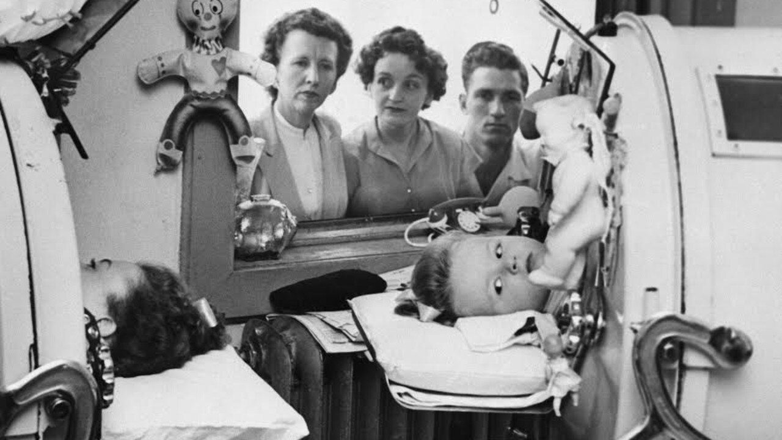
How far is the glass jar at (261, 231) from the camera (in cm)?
269.9
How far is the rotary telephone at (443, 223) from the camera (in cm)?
301.4
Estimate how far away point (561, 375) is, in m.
1.941
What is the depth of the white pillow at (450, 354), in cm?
202.0
